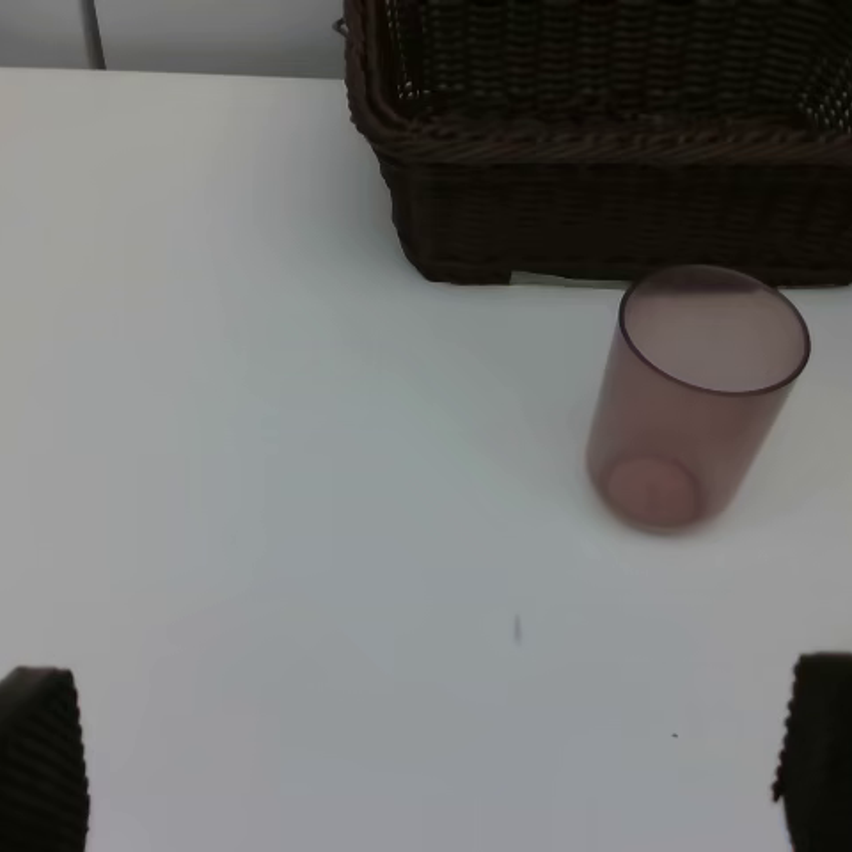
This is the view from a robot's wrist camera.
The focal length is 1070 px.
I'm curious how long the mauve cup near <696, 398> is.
approximately 10.6 cm

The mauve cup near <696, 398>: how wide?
approximately 6.6 cm

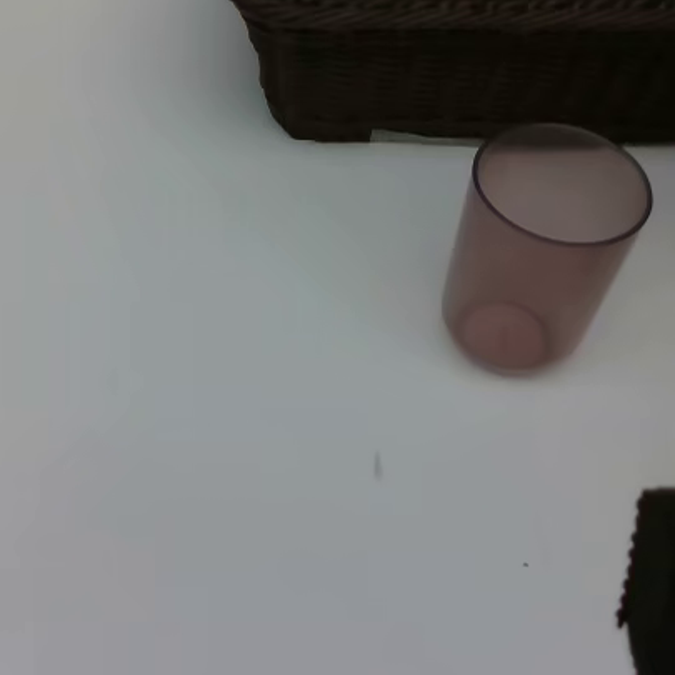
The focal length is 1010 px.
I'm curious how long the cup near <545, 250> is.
approximately 10.5 cm

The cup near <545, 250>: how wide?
approximately 6.4 cm

